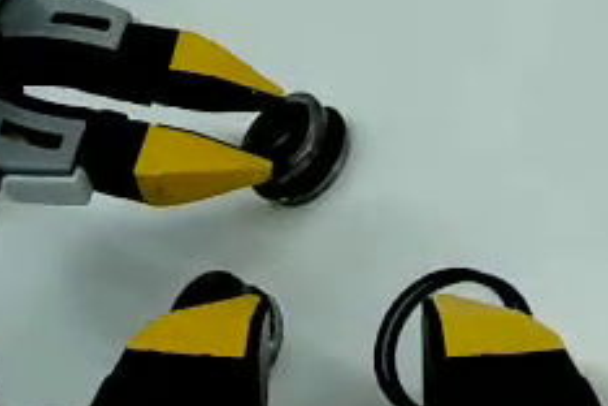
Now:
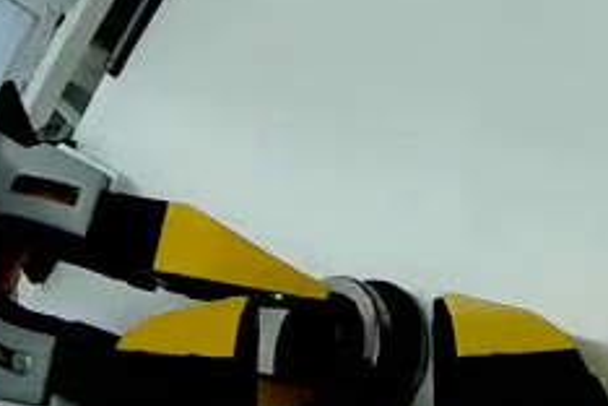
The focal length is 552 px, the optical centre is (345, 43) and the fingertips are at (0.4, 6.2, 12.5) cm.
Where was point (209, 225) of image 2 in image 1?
[210, 44]
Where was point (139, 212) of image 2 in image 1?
[157, 36]
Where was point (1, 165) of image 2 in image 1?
[40, 5]
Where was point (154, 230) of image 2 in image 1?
[170, 46]
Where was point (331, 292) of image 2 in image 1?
[291, 99]
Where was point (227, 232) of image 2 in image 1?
[223, 50]
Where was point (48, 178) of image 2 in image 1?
[81, 13]
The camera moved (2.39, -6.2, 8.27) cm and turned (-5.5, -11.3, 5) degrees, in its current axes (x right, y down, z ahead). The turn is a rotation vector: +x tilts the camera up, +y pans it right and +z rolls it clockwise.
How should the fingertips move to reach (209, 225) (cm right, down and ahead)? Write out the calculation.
Match in image 1: (210, 44)
Lens distortion: large, but it has little effect on this depth
Corrected for the turn = (210, 44) rotated by (5.5, 11.3, -5) degrees = (319, -2)
Disparity in y = -2 - 225 = -227 px
Pixels from centre = -2 - 43 = -45 px
Depth = (focal length * move down - pixels from centre * move ahead) / disparity = (552 * (-6.2) - (-45) * 8.27) / (-227) = (-3422.4 - (-372.15)) / (-227) = -3050.25 / (-227) = 13.4 cm
Right of the camera ≈ -3.5 cm
Down from the camera ≈ 4.7 cm
From the fingertips = (right, down, depth) - fingertips = (-3.5, 4.7, 13.4) - (0.4, 6.2, 12.5) = (-3.9, -1.5, 0.9) cm
Would the fingertips close on that exact spot? maybe
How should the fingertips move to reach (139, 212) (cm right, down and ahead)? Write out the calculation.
Match in image 1: (157, 36)
Lens distortion: large, but it has little effect on this depth
Corrected for the turn = (157, 36) rotated by (5.5, 11.3, -5) degrees = (269, -5)
Disparity in y = -5 - 212 = -217 px
Pixels from centre = -5 - 43 = -48 px
Depth = (focal length * move down - pixels from centre * move ahead) / disparity = (552 * (-6.2) - (-48) * 8.27) / (-217) = (-3422.4 - (-396.96)) / (-217) = -3025.44 / (-217) = 13.9 cm
Right of the camera ≈ -5.7 cm
Down from the camera ≈ 4.6 cm
From the fingertips = (right, down, depth) - fingertips = (-5.7, 4.6, 13.9) - (0.4, 6.2, 12.5) = (-6.1, -1.6, 1.4) cm
Would the fingertips close on that exact spot? no
